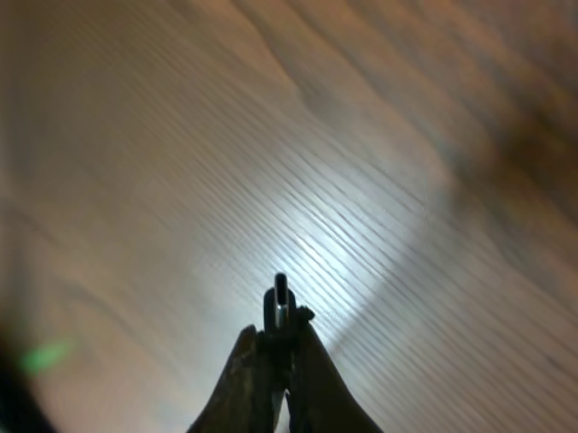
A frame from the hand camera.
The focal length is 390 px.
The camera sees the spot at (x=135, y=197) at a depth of 0.213 m.
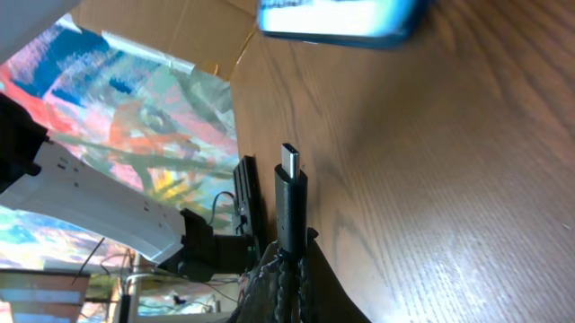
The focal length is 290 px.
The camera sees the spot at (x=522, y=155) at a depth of 0.223 m.
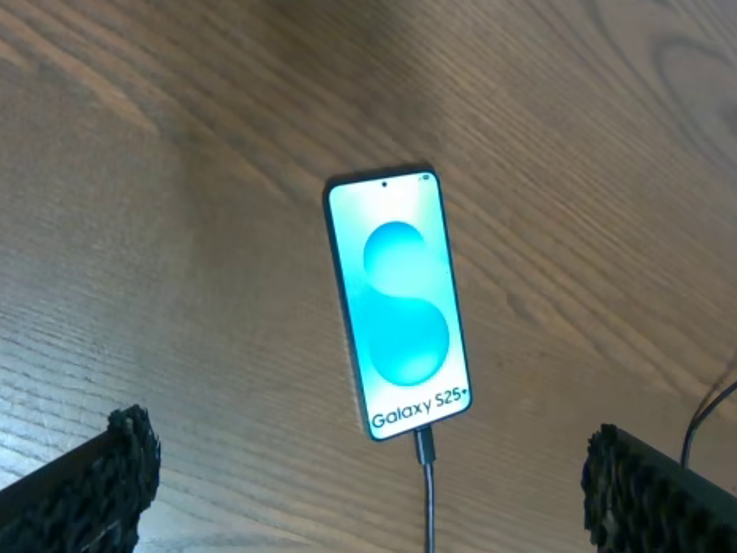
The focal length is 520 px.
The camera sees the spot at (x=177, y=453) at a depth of 0.273 m.
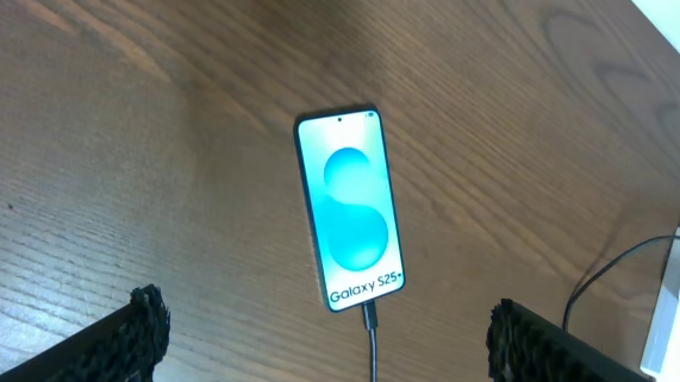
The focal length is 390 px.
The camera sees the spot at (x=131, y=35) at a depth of 0.246 m.
